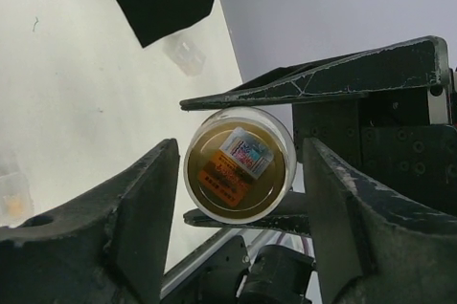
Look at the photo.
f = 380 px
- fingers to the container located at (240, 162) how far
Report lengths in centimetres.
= 1.3
